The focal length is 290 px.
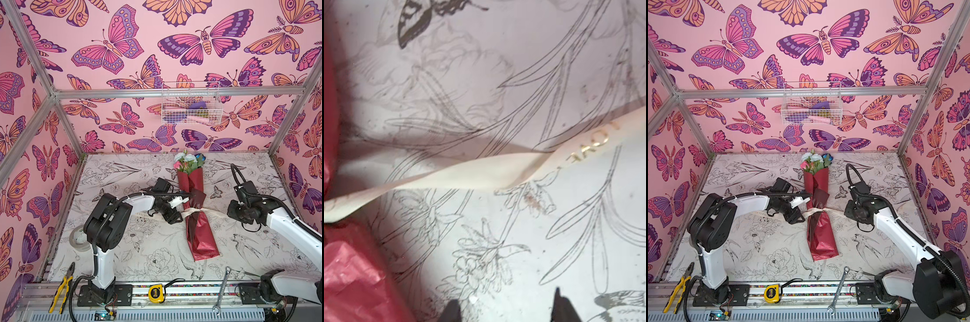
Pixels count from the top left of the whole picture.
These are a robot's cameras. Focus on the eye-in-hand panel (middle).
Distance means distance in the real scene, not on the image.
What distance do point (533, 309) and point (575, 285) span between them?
0.107 ft

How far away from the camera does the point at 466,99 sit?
199 millimetres

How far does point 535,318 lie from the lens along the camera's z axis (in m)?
0.200

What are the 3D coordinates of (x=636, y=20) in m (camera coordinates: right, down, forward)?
(0.089, -0.077, 0.163)

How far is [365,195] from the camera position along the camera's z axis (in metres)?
0.194

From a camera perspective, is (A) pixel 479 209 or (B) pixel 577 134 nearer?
(B) pixel 577 134

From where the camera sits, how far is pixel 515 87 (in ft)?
0.617

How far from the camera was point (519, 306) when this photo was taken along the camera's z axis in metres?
0.202

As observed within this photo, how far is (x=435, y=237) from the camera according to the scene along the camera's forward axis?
0.709ft

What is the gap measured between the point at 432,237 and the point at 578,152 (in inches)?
4.57

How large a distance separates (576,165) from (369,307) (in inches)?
5.89

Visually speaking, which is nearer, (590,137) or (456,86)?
(590,137)

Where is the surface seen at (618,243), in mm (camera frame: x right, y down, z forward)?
(83, 47, 179)

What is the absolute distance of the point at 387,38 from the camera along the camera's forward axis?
8.33 inches

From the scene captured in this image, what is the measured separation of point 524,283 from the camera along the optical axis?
200 millimetres

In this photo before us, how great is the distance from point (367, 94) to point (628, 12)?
0.596 ft

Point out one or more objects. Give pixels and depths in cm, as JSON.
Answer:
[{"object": "cream ribbon", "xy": [548, 160], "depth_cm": 18.6}]
